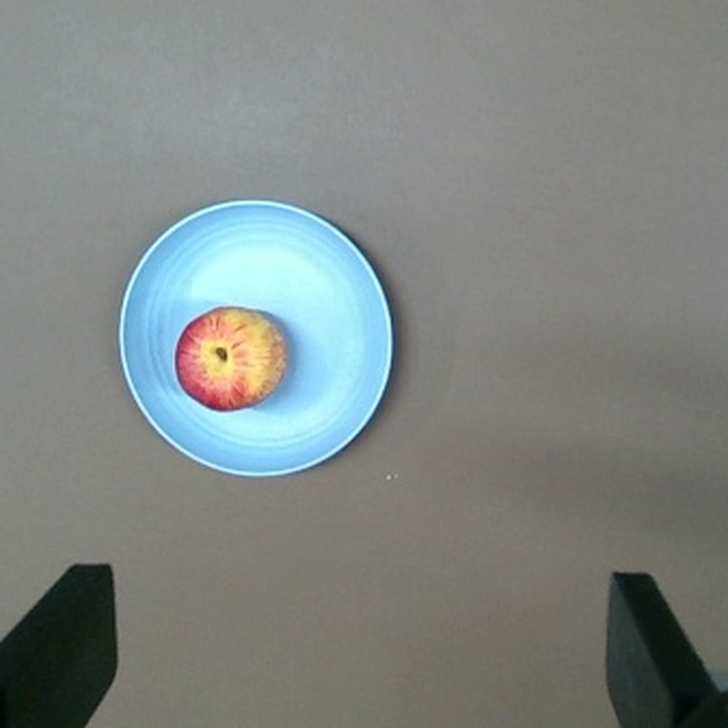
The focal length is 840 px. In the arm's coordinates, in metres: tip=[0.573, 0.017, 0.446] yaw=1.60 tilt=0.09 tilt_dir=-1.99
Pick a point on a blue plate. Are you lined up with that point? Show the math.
Blue plate: at (333, 331)
Where the gripper would land: (449, 358)
Gap right in the picture ≈ -0.083 m
Gap up in the picture ≈ 0.021 m
Picture right, in the arm's axes = (cos(yaw), sin(yaw)) = (cos(1.60), sin(1.60)) = (-0.029, 1.000)
Picture up, in the arm's axes = (-sin(yaw), cos(yaw)) = (-1.000, -0.029)
Move = gap right × picture right + gap up × picture up = -0.083 × (-0.029, 1.000) + 0.021 × (-1.000, -0.029) = (-0.019, -0.084) m
New position = tip + move = (0.573, 0.017) + (-0.019, -0.084) = (0.554, -0.067) m
Distance to move = √((-0.019)² + (-0.084)²) = 0.086 m
Lined up (within 0.02 m)? 0.086 ≥ 0.02, so no
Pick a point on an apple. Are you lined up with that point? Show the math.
Apple: at (230, 361)
Where the gripper would land: (449, 358)
Gap right in the picture ≈ -0.144 m
Gap up in the picture ≈ 0.006 m
Picture right, in the arm's axes = (cos(yaw), sin(yaw)) = (cos(1.60), sin(1.60)) = (-0.029, 1.000)
Picture up, in the arm's axes = (-sin(yaw), cos(yaw)) = (-1.000, -0.029)
Move = gap right × picture right + gap up × picture up = -0.144 × (-0.029, 1.000) + 0.006 × (-1.000, -0.029) = (-0.002, -0.144) m
New position = tip + move = (0.573, 0.017) + (-0.002, -0.144) = (0.571, -0.127) m
Distance to move = √((-0.002)² + (-0.144)²) = 0.144 m
Lined up (within 0.02 m)? 0.144 ≥ 0.02, so no
